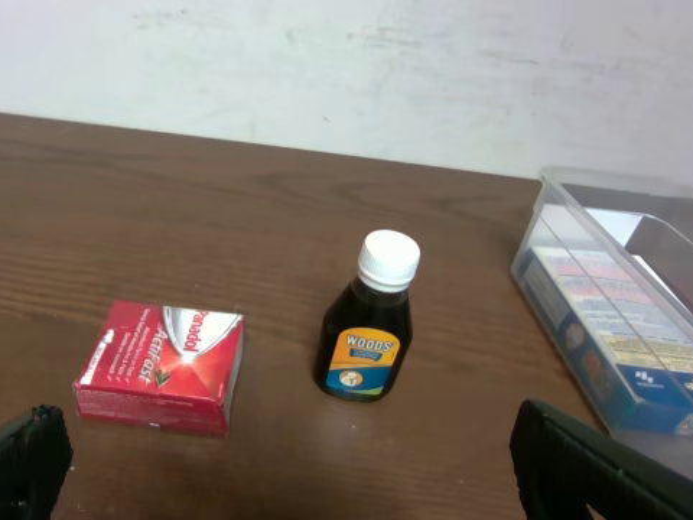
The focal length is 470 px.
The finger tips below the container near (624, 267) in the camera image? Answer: Yes
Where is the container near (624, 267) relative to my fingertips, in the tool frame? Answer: Right: 21.1 cm; down: 5.6 cm; forward: 18.3 cm
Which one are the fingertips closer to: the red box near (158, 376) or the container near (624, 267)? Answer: The red box
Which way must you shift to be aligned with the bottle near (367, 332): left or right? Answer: Right
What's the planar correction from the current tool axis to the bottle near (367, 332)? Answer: Right: 5.0 cm; down: 7.9 cm
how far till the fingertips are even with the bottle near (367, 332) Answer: Roughly 14.8 cm
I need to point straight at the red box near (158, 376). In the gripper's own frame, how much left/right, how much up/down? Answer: Left: 6.7 cm; down: 10.0 cm
